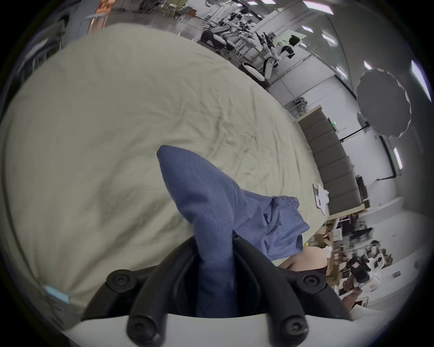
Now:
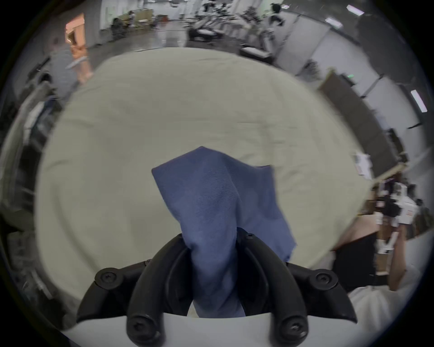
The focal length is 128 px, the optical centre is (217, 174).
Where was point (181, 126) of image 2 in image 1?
[131, 93]
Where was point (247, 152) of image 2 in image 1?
[187, 137]
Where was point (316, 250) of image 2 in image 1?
hidden
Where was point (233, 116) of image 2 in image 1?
[189, 102]
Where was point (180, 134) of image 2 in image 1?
[125, 99]
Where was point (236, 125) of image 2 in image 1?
[188, 110]
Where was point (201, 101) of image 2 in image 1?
[165, 80]
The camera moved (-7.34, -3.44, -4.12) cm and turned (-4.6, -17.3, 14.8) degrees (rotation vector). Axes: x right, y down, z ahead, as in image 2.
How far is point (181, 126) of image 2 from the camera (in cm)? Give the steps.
Same point in image 1: (131, 93)
Lens distortion: too large to triangulate
Depth ≈ 27.2 cm
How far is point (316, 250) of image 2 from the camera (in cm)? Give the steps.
Same point in image 1: hidden, so can't triangulate
Depth ≈ 22.1 cm
